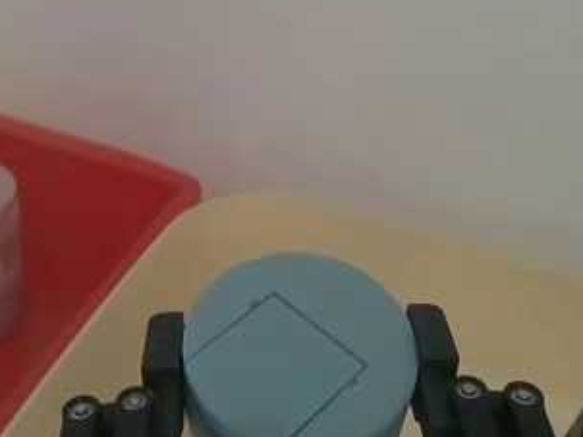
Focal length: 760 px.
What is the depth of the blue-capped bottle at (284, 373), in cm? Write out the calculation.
True size ~ 4.6 cm
Endpoints: (186, 376), (416, 369)
Size in pixels = sqrt((416 - 186)**2 + (376 - 369)**2) = 230 px
Depth = focal length * true size / size in pixels = 760 * 4.6 / 230 = 15.2 cm
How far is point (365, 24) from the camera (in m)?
0.394
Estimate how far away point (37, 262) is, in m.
0.428
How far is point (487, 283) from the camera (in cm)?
36.6
